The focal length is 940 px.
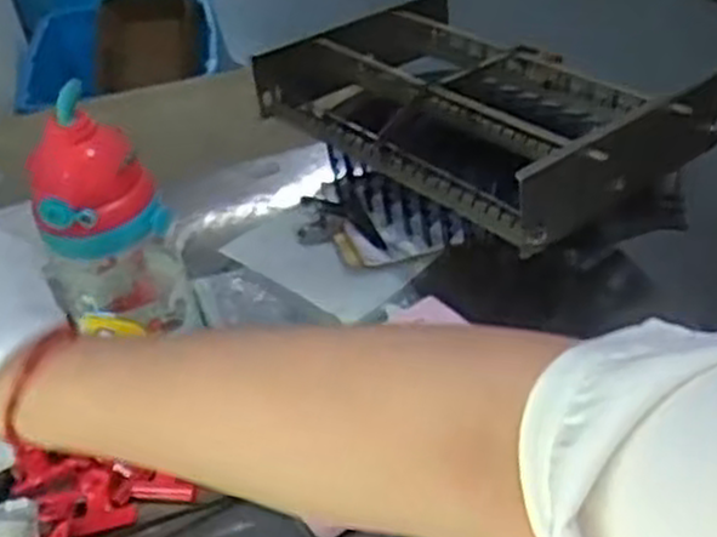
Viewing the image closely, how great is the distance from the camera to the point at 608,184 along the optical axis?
616 millimetres

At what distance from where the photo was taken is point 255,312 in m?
0.72

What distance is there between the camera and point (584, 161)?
0.59 m

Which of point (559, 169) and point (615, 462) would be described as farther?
point (559, 169)

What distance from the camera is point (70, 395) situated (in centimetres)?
41.7

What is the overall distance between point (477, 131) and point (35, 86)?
1.64 meters

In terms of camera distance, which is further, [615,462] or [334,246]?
[334,246]

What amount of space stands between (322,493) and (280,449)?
0.082 feet

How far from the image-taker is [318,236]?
76.6 cm

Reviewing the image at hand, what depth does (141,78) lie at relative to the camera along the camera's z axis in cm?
268.9

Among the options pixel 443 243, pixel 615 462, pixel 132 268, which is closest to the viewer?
pixel 615 462

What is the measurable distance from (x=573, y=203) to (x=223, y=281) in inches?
11.21

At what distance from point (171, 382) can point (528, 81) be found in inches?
18.60

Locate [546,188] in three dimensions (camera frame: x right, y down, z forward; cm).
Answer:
(11.8, -5.0, 58.0)

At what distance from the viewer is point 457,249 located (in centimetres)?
72.1

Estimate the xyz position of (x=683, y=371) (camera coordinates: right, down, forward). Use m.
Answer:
(0.103, 0.033, 0.294)

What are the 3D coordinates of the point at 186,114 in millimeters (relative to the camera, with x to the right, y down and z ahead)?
(-283, -255, 1563)

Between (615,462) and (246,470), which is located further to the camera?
(246,470)

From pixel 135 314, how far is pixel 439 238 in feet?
0.81

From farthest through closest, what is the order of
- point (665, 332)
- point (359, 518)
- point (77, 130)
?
point (77, 130) → point (359, 518) → point (665, 332)

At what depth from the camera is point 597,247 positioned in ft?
2.32

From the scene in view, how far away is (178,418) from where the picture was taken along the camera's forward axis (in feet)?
1.34

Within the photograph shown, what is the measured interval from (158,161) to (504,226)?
1.07 metres
